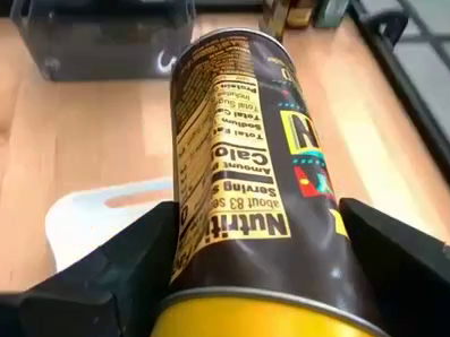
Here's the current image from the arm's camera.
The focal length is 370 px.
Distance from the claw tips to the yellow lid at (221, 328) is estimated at 0.05m.
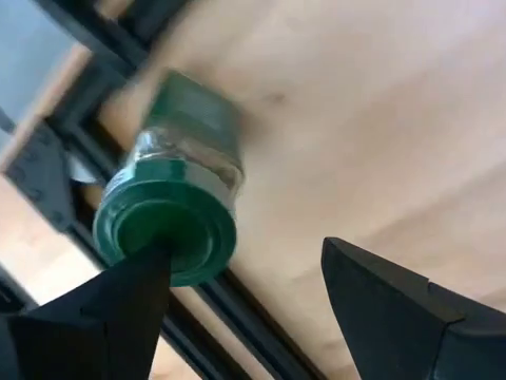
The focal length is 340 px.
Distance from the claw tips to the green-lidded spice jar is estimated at 0.03m.
